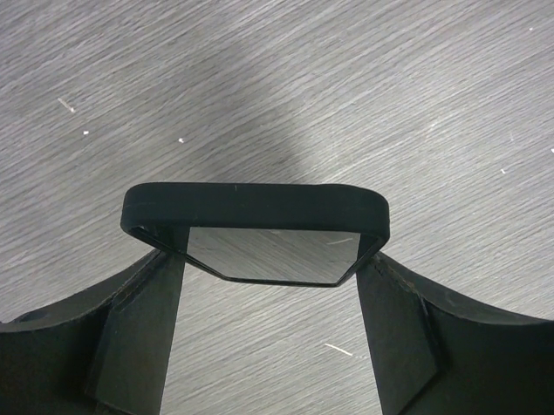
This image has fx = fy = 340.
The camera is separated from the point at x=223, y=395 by 0.26 m.
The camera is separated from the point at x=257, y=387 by 0.26 m.
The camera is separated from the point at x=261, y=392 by 0.26 m.
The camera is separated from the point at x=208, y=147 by 0.21 m.
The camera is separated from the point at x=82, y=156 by 0.20 m.
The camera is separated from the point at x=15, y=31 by 0.18 m.
